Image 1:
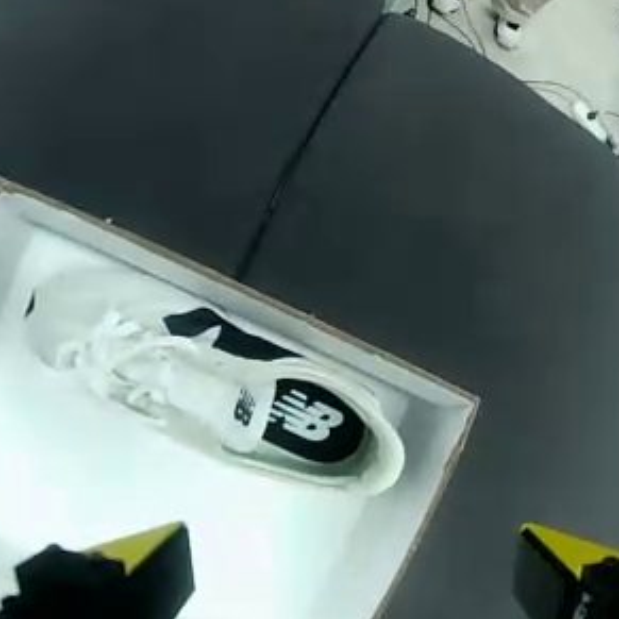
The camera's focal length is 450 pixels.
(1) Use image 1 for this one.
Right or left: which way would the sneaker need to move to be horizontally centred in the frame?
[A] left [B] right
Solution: [A] left
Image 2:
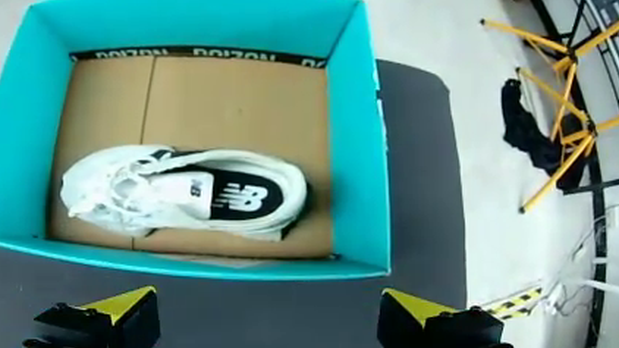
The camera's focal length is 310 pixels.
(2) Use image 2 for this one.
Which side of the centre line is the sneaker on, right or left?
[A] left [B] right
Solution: [A] left
